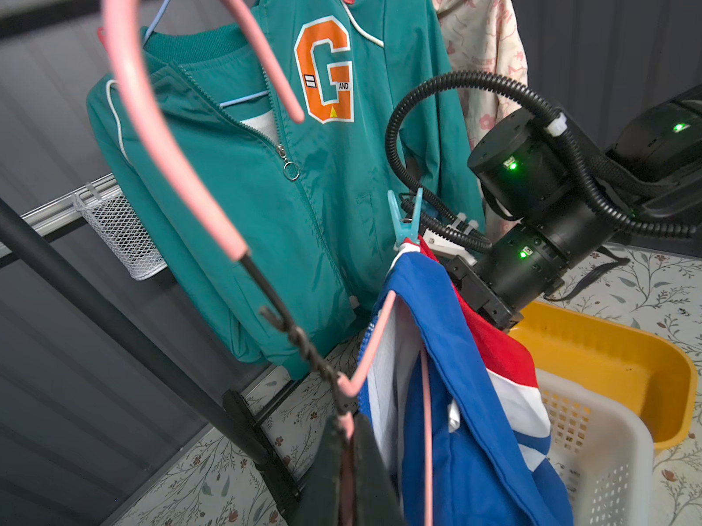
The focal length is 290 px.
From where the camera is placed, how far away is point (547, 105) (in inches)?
7.29

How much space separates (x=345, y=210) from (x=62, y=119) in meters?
0.402

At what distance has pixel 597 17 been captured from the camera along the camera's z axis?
510mm

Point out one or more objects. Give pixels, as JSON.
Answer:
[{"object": "pink hanger", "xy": [165, 148]}, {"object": "teal clothespin", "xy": [406, 233]}]

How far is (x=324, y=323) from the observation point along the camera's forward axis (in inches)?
17.47

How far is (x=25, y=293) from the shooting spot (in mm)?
411

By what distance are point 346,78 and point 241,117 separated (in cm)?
13.3

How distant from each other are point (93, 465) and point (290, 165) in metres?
0.618

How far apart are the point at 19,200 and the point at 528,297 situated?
24.25 inches

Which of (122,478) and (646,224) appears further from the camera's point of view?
(122,478)

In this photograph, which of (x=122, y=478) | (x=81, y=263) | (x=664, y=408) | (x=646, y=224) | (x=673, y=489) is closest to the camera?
(x=646, y=224)

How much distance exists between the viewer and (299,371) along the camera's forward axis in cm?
46.3

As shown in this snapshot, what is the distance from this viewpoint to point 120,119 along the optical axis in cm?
30.6

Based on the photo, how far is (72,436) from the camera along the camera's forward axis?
489 millimetres

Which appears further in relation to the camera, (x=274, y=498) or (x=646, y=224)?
(x=274, y=498)

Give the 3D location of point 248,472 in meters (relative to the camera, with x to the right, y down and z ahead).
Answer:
(-0.181, 0.345, 0.515)

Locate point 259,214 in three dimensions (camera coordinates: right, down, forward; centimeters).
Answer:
(-11.7, -5.8, 37.4)

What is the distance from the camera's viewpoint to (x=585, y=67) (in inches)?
21.85
